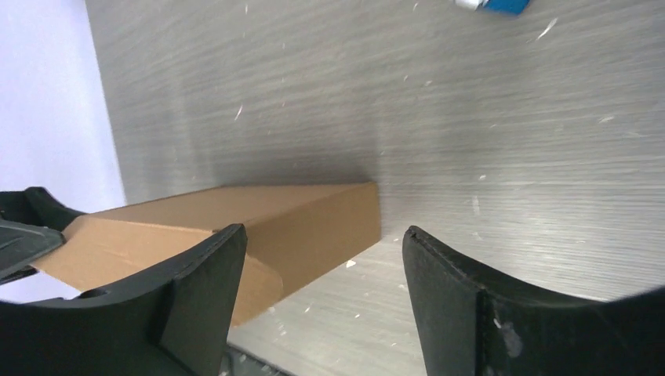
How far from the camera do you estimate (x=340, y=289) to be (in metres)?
0.39

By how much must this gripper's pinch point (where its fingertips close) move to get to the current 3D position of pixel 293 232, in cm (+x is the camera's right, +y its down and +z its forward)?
(-2.2, 1.1, 9.3)

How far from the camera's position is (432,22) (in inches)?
10.82

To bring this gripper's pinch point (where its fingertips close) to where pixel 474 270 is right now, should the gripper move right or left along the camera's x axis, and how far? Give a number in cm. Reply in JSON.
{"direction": "right", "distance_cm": 4.3}

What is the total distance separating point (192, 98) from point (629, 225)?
515mm

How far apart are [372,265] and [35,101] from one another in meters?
0.74

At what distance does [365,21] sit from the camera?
311 millimetres

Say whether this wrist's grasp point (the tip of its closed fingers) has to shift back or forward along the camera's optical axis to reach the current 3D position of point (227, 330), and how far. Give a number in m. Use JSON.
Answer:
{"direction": "back", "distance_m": 0.026}

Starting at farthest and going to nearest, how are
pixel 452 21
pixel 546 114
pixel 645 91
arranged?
pixel 452 21 > pixel 546 114 > pixel 645 91

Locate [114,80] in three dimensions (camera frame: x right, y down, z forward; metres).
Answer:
(-0.415, -0.217, 0.650)

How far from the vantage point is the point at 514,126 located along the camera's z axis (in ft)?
0.83

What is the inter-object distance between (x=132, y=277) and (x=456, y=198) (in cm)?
26.0

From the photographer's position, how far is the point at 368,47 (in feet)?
1.03

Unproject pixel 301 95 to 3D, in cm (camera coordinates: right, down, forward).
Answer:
(-3.0, -10.7, 37.4)

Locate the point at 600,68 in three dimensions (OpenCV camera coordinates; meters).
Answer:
(0.176, -0.080, 0.218)

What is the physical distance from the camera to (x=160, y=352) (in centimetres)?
7.5

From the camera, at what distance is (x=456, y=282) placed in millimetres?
88

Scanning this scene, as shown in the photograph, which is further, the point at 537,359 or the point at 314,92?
the point at 314,92

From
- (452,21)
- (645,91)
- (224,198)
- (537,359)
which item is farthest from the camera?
(224,198)

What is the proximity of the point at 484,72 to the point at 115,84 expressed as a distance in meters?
0.67

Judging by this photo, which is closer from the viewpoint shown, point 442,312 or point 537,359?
point 537,359

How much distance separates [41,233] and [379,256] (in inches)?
12.77

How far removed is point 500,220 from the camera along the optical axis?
273 mm

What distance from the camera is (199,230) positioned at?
20.6cm

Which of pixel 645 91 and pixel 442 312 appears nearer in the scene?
pixel 442 312

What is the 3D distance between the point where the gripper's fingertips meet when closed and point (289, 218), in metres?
0.09

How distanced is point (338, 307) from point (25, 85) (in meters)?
0.74
